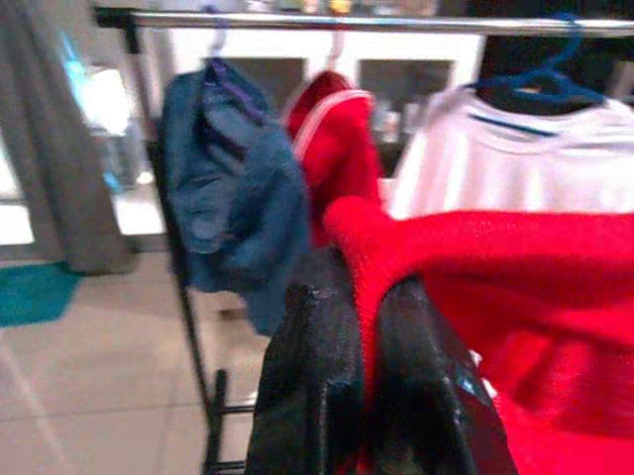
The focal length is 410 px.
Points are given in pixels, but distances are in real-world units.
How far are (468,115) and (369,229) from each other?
25.01 inches

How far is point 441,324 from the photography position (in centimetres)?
6.5

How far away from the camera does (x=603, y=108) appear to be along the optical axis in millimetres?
532

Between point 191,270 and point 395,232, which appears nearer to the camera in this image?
point 395,232

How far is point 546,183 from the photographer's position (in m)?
0.605

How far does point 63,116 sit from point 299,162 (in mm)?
847

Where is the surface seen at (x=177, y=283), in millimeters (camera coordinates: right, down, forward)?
(-242, 79, 687)

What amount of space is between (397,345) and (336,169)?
19.39 inches

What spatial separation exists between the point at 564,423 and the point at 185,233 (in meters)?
0.536

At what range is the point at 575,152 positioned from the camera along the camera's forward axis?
56.8 cm

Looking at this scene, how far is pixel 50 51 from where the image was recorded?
3.169ft

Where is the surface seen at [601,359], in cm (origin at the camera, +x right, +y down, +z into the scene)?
(7.8, 3.4, 11.0)

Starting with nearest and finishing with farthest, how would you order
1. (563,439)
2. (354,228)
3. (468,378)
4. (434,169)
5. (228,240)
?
(468,378) < (354,228) < (563,439) < (228,240) < (434,169)

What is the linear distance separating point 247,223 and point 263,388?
48.1 centimetres

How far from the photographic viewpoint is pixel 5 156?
1054mm

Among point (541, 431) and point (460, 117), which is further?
point (460, 117)

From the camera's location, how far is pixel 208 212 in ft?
1.866

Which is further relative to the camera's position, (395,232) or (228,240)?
(228,240)

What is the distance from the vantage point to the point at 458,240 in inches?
2.69

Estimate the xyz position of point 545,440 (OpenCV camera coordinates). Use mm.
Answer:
(64, 58, 114)

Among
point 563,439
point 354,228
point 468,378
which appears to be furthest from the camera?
point 563,439

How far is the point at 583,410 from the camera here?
0.113 m

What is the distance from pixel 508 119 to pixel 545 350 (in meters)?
0.578
